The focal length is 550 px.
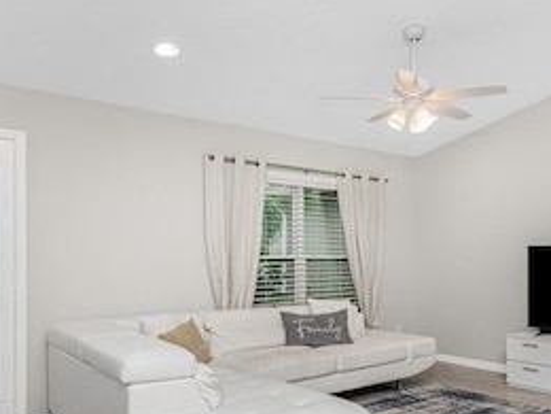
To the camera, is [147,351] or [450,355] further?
[450,355]

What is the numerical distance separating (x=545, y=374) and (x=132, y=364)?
12.2 ft

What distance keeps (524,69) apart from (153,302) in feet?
12.5

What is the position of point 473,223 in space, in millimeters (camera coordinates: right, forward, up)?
(2299, 5945, -198)

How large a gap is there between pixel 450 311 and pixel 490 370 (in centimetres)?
87

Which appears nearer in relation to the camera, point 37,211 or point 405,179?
point 37,211

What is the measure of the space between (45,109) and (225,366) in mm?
2369

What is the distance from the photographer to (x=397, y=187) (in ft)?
22.0

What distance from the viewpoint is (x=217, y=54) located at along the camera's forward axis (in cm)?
416

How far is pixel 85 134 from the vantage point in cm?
472

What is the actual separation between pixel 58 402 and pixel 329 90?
3192mm

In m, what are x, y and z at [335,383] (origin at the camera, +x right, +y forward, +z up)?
(0.55, 4.58, -1.52)

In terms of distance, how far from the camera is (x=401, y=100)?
11.7 ft

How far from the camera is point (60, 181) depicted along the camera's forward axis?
458 cm

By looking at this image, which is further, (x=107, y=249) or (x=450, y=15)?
(x=107, y=249)

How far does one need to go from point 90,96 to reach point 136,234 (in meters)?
1.15

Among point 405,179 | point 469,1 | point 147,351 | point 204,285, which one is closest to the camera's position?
point 147,351

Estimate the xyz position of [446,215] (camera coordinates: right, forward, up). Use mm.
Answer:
(2087, 6306, -108)

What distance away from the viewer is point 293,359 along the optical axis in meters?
4.42

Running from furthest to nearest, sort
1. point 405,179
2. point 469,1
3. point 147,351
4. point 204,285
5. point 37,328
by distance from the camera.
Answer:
point 405,179, point 204,285, point 37,328, point 469,1, point 147,351

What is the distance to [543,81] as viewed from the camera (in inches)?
192

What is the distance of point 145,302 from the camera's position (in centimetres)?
488

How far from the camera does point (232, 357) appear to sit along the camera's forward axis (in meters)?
4.47
